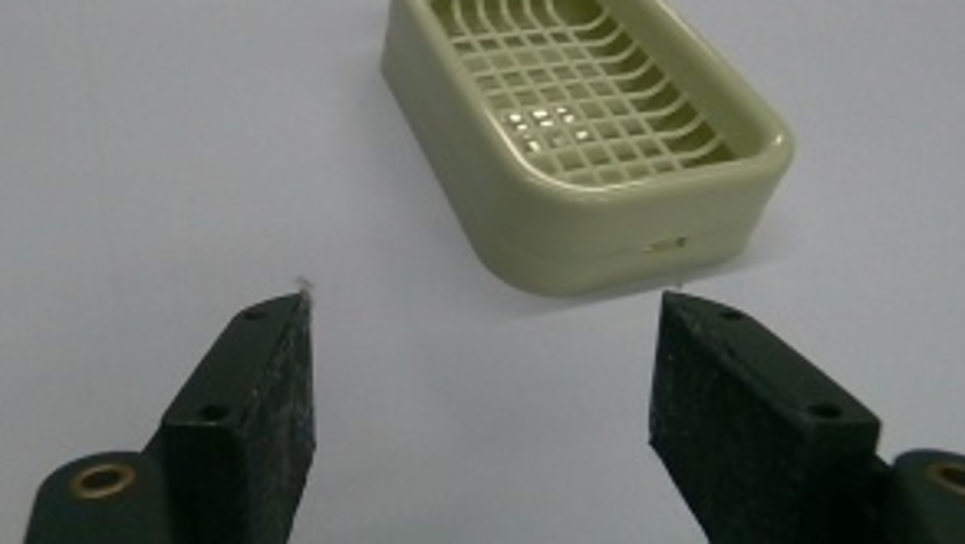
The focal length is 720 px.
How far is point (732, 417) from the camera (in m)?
0.08
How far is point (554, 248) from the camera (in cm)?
17.9
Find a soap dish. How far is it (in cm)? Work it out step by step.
Location: (581, 117)
Opposite edges: (439, 177), (701, 39)
Span in pixels = sqrt((701 - 439)^2 + (177 - 39)^2) = 296 px
True span ≈ 9.1 cm
Depth = focal length * true span / span in pixels = 720 * 9.1 / 296 = 22.1 cm
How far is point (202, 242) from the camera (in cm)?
19.1
